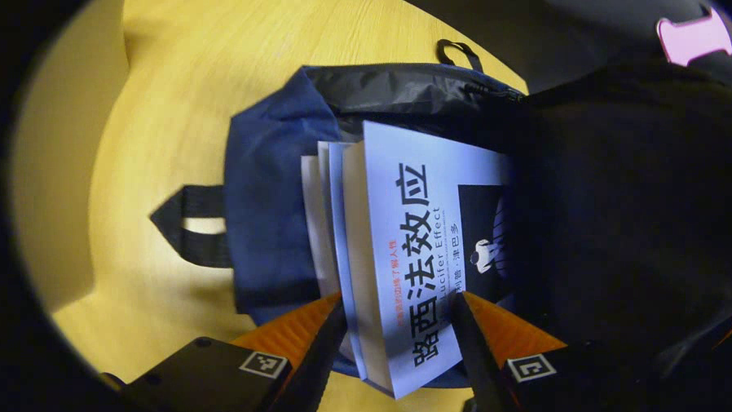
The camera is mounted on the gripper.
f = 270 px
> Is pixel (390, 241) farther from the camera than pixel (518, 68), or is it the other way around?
Pixel (518, 68).
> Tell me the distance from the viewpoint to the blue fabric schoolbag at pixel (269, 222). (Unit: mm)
Around 171 mm.
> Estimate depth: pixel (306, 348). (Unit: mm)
Around 86 mm.
